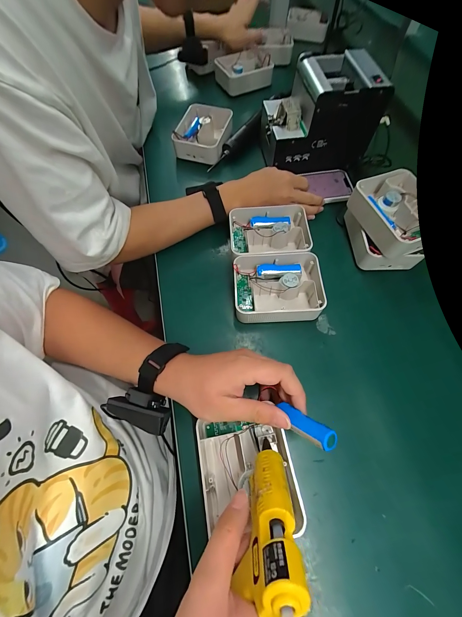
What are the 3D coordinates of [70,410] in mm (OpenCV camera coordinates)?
(-187, 118, 294)

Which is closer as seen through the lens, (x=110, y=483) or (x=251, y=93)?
(x=110, y=483)

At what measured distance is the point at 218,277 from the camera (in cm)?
46.5

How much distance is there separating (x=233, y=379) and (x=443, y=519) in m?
0.30

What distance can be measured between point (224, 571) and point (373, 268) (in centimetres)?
42.0

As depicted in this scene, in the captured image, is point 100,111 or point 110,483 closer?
point 110,483

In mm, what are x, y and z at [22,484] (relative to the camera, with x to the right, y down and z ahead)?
(-191, 161, 232)

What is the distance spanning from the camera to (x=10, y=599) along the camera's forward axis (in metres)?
0.19

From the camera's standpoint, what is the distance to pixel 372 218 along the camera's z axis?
0.38m

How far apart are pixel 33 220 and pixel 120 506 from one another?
14.03 inches

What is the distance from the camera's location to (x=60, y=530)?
25.8cm

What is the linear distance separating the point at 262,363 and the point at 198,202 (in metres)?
0.29

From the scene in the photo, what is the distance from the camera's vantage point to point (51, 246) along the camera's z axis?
343 mm

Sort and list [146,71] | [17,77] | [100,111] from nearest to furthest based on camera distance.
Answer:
[17,77] → [100,111] → [146,71]

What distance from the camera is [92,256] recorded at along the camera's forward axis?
0.36m

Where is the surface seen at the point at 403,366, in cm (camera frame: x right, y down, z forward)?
(24.9, 8.3, 36.6)

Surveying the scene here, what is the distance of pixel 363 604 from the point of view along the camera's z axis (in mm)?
256

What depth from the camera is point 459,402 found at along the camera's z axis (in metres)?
0.34

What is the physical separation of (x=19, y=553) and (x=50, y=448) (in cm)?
8.2

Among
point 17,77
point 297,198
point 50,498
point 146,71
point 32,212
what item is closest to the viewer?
point 17,77

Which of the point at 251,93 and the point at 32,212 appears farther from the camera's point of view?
the point at 251,93

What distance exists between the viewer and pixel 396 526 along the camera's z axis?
0.939 feet

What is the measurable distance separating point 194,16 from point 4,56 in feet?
1.85
